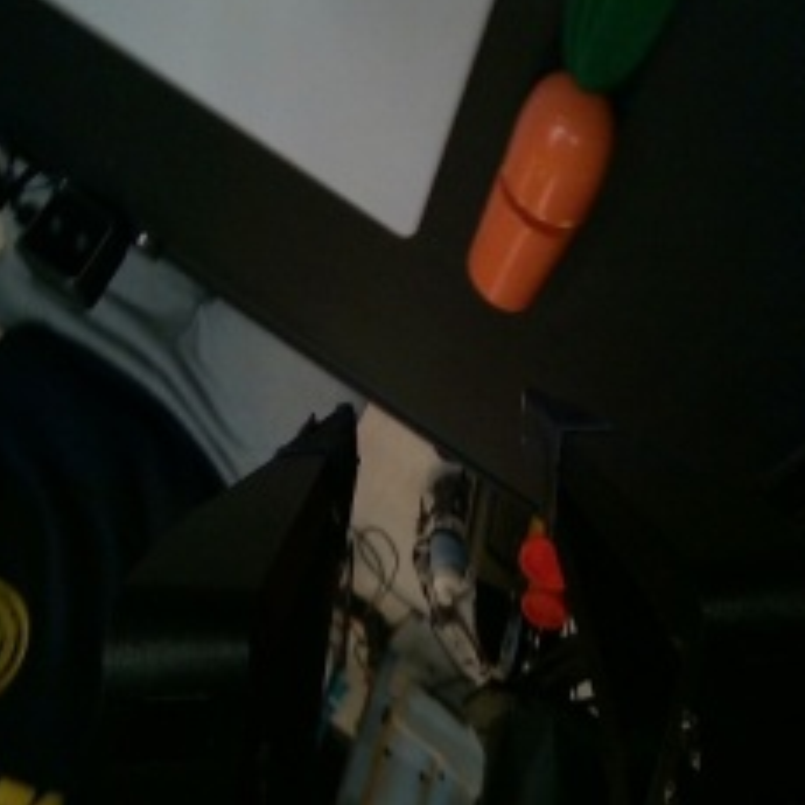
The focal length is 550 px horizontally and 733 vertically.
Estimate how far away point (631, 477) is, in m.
0.10
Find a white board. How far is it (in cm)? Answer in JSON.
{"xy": [278, 19], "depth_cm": 22.5}
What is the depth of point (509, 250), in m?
0.22
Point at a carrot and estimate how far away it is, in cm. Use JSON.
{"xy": [540, 187], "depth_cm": 20.4}
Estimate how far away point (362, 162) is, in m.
0.25
